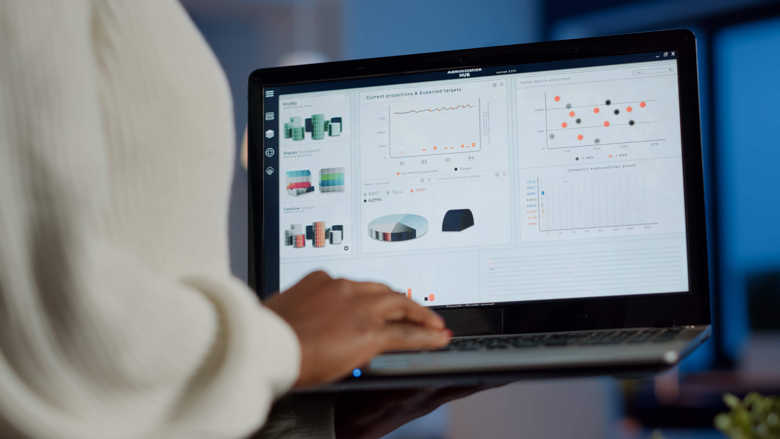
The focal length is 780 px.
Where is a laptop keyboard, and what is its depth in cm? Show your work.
Pixel: (565, 340)
Opposite edges: (436, 349), (682, 330)
Size in pixels = √((682 - 436)² + (349 - 330)²) = 247 px
Actual size ≈ 18.5 cm
Distance from the camera = focal length · actual size / size in pixels = 780 · 18.5 / 247 = 58.4 cm
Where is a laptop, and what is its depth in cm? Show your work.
Pixel: (495, 201)
Opposite edges: (249, 164), (704, 230)
Size in pixels = √((704 - 249)² + (230 - 164)²) = 460 px
Actual size ≈ 39.0 cm
Distance from the camera = focal length · actual size / size in pixels = 780 · 39.0 / 460 = 66.1 cm
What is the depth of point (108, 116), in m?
0.441
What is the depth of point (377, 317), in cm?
49.9
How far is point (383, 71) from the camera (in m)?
0.695
